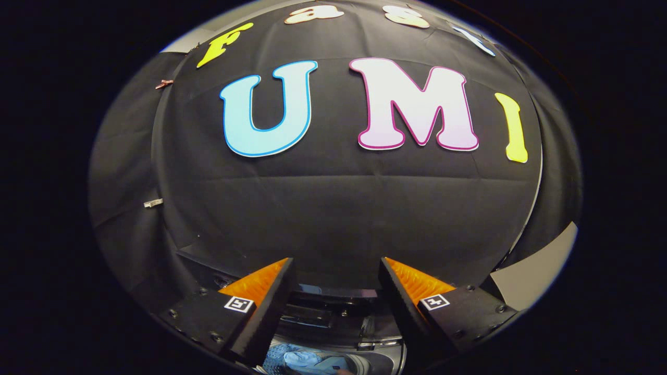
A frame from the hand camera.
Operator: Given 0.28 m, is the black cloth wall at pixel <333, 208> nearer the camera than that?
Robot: no
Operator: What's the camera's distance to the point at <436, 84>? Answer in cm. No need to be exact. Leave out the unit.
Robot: 31
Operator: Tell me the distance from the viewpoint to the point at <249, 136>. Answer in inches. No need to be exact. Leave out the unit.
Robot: 16
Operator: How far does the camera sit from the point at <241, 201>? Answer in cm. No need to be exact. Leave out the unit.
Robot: 46
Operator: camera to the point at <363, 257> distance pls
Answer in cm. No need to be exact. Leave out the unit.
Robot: 48
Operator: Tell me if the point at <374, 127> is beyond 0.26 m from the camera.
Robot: yes
